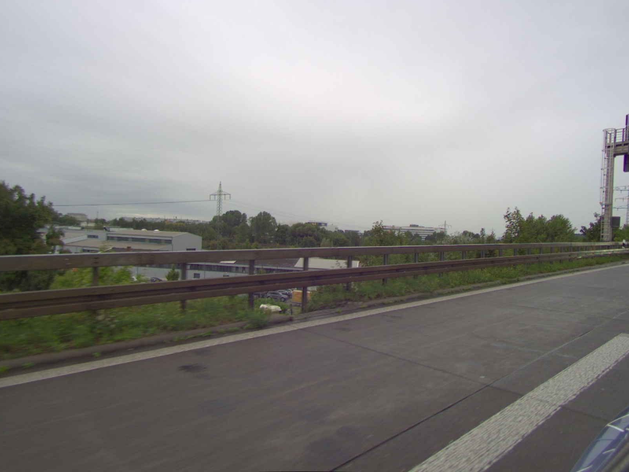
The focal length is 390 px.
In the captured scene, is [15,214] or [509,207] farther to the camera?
[15,214]

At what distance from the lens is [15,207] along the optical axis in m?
32.6

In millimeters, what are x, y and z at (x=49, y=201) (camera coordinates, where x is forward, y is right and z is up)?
(36903, -25440, 3231)

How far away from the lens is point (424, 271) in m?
10.3

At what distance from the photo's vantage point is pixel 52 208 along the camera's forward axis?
123ft

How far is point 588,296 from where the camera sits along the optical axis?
373 inches

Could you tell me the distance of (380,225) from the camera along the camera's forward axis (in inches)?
990

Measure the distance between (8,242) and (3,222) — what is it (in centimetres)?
302

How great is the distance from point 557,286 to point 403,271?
4.85 meters

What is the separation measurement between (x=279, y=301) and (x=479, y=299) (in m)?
49.8

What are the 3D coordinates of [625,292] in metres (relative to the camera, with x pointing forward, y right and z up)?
(10.25, 8.02, -1.39)

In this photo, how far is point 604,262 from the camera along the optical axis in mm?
20142

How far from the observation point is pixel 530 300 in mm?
8881

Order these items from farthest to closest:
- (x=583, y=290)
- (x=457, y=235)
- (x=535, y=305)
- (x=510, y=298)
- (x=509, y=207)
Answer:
(x=457, y=235) → (x=509, y=207) → (x=583, y=290) → (x=510, y=298) → (x=535, y=305)

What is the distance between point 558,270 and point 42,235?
4108 cm

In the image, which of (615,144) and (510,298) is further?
(615,144)

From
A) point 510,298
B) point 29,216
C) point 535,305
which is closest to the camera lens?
point 535,305

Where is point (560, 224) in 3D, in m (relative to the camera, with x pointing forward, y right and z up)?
(72.12, 44.83, 2.04)

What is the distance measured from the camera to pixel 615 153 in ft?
100

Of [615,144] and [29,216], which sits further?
[29,216]

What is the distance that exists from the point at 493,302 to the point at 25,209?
1565 inches

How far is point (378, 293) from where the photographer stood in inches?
357

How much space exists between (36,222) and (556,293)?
3864cm
